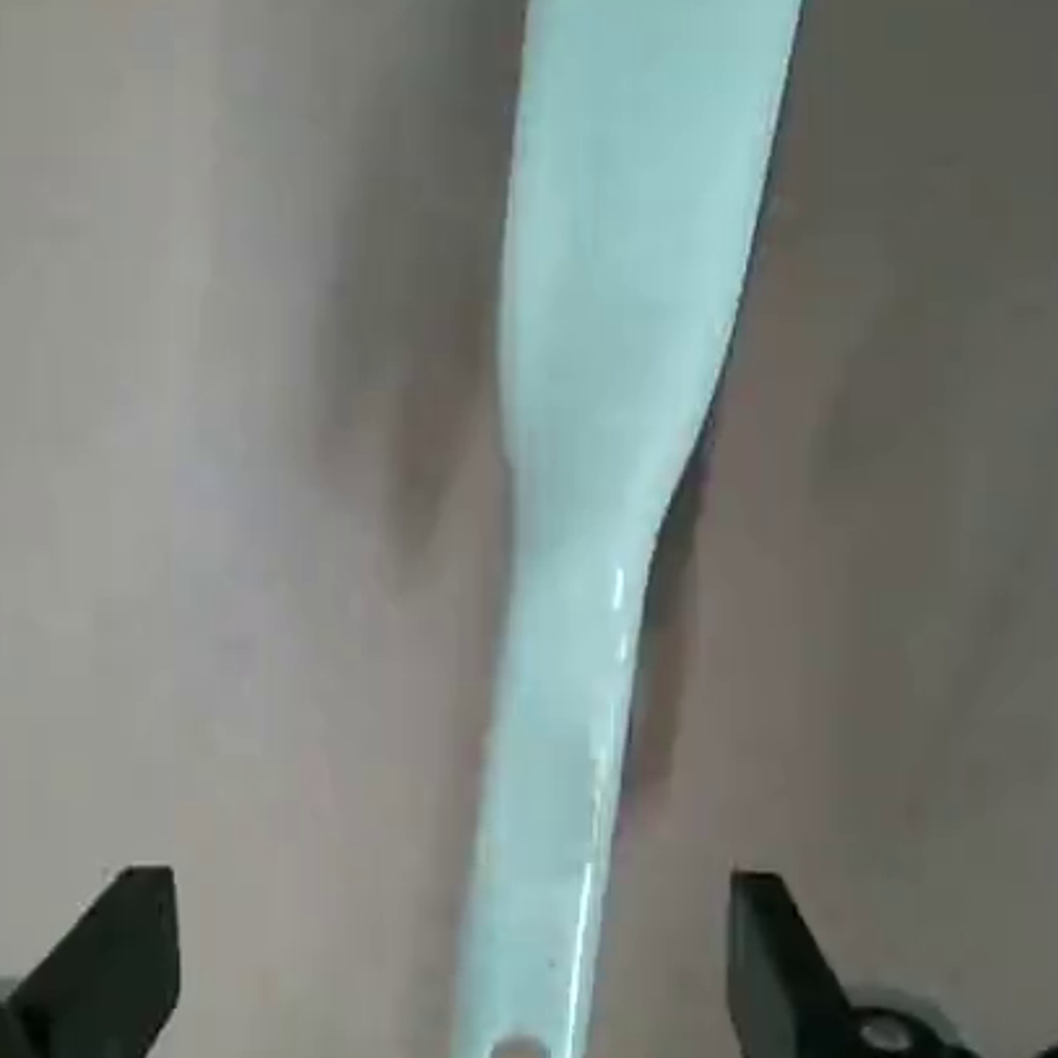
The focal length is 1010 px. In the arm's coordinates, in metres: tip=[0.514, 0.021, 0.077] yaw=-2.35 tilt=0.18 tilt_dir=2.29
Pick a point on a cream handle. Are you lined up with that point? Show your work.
Cream handle: pixel (573, 601)
Where the gripper would land: (483, 692)
Offset right in the image ≈ 0.019 m
Offset up in the image ≈ 0.030 m
Image right, in the arm's axes = (cos(yaw), sin(yaw)) = (cos(-2.35), sin(-2.35)) = (-0.703, -0.711)
Image up, in the arm's axes = (-sin(yaw), cos(yaw)) = (0.711, -0.703)
Move = offset right · image right + offset up · image up = 0.019 · (-0.703, -0.711) + 0.030 · (0.711, -0.703) = (0.008, -0.035) m
New position = tip + move = (0.514, 0.021) + (0.008, -0.035) = (0.522, -0.014) m
Distance to move = √(0.008² + (-0.035)²) = 0.036 m
Lined up (within 0.02 m)? 0.036 ≥ 0.02, so no
